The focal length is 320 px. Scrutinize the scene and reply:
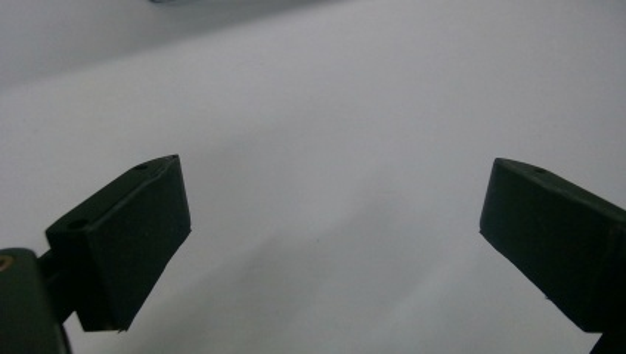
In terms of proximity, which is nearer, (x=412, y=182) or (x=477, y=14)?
(x=412, y=182)

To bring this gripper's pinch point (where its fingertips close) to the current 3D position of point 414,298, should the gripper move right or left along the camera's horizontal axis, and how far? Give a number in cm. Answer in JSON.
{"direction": "right", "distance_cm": 3.2}

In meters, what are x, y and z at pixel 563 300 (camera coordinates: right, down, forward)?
(0.052, 0.025, 0.065)

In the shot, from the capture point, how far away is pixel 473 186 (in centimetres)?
17.0

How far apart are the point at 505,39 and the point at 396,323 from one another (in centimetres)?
24.7

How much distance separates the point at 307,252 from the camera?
0.136 m

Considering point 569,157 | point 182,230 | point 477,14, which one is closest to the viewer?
point 182,230

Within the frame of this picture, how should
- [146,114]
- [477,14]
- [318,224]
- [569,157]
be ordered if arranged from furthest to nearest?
1. [477,14]
2. [569,157]
3. [146,114]
4. [318,224]

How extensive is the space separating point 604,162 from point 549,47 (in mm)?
117

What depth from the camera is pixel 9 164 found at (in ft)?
0.459

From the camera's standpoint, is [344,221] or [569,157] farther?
[569,157]

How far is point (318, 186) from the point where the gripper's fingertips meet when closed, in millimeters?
45

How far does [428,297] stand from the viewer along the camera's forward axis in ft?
0.438

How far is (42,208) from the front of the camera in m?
0.130

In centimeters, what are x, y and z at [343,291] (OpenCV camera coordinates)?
(1.2, 4.6, 13.0)

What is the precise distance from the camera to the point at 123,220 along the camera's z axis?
0.215 feet

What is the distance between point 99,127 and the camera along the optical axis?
156 mm

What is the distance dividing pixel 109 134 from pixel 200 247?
0.076m

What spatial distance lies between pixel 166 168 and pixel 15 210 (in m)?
0.096

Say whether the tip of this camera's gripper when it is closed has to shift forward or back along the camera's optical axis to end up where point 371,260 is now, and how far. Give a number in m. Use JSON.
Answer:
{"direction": "forward", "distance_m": 0.027}

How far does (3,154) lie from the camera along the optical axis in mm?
142

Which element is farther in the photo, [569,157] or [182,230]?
[569,157]

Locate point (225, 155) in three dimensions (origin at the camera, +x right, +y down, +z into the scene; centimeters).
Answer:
(-4.3, -1.1, 15.8)

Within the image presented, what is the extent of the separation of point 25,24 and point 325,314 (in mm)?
234

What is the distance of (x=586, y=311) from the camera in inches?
2.39

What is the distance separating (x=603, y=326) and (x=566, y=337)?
0.097m

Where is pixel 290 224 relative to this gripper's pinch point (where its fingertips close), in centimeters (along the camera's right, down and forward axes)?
(-2.0, 1.9, 3.1)
